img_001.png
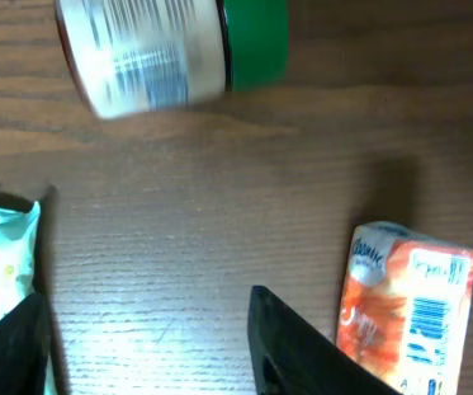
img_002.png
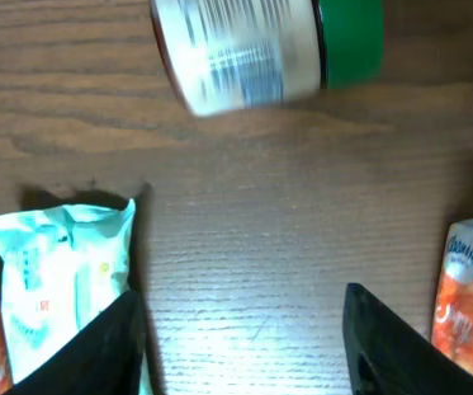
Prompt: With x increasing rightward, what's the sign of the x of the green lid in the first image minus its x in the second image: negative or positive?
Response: negative

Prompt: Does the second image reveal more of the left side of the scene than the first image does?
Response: yes

